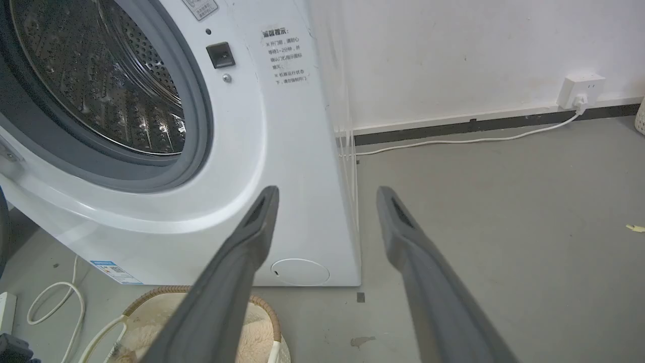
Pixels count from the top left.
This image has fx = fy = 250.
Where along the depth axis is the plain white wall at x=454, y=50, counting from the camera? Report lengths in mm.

671

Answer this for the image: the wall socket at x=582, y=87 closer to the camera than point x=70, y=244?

Nope.

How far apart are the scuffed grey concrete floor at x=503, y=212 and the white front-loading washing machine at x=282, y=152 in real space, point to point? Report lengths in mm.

584

